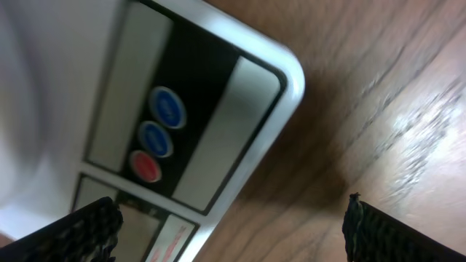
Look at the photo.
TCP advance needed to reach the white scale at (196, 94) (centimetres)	0.6
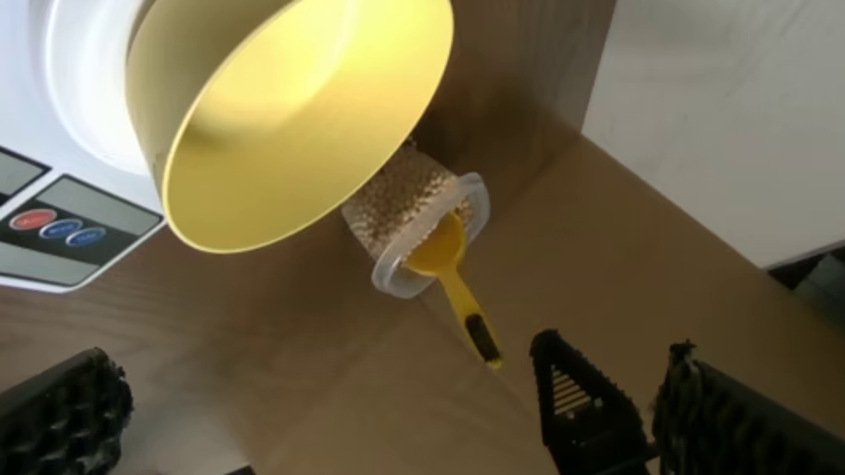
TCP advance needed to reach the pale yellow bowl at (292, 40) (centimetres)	14.7
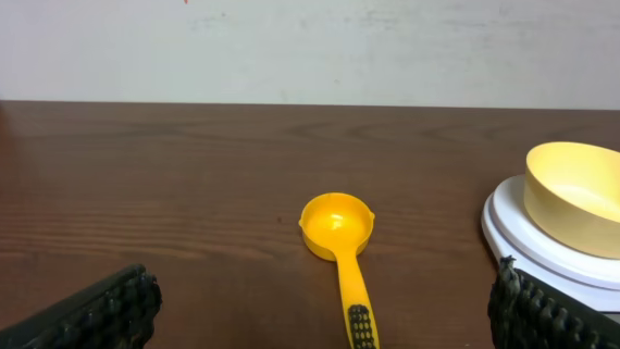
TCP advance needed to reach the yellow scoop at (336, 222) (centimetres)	21.8
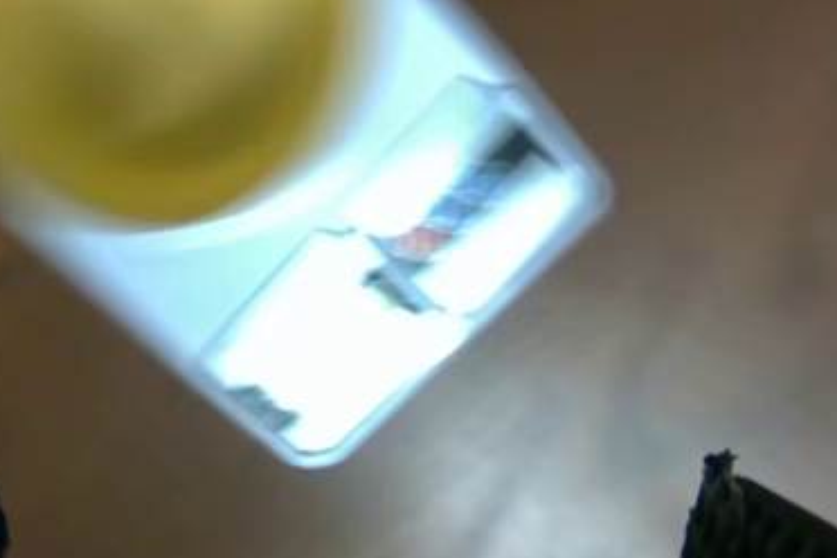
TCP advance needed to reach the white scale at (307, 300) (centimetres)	15.7
